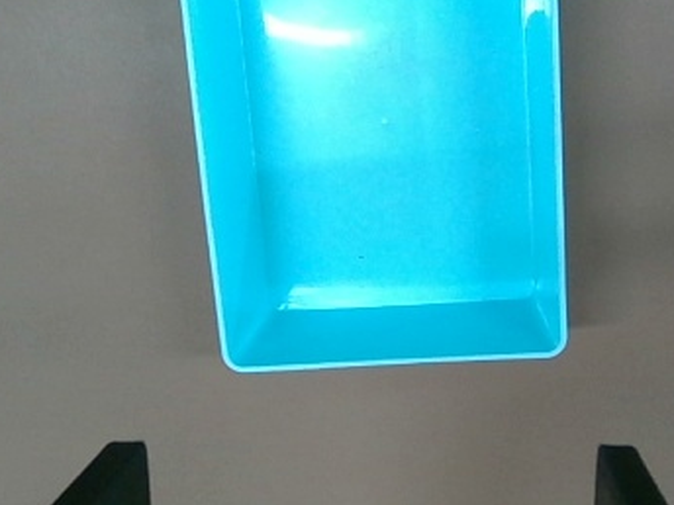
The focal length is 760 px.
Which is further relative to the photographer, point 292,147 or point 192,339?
point 192,339

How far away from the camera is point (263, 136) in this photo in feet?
1.995

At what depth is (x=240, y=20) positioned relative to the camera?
0.588m

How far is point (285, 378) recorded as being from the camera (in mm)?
660

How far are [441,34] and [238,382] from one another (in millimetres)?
336

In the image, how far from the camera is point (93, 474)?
145 millimetres

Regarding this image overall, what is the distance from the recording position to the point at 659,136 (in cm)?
56.6

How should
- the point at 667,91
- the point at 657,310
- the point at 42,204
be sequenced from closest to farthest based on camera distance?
the point at 667,91, the point at 657,310, the point at 42,204

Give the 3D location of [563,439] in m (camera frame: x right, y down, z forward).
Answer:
(0.194, 0.160, 0.643)

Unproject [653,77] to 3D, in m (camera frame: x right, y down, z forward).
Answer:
(0.244, -0.135, 0.556)

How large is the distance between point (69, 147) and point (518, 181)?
36.1 centimetres

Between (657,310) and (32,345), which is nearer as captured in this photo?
(657,310)

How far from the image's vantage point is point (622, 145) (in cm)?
57.2

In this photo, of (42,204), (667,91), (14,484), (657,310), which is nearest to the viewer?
(667,91)

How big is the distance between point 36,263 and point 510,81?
417 millimetres

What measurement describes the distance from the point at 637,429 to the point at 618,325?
9.6 centimetres

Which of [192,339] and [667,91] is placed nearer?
[667,91]

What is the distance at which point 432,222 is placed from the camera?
0.608 metres

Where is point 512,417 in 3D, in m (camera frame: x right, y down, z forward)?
(0.150, 0.140, 0.643)

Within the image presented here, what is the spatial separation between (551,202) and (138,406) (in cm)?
39.6

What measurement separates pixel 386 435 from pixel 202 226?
0.236 meters

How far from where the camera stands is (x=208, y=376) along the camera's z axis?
2.193 feet

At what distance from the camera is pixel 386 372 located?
25.47 inches
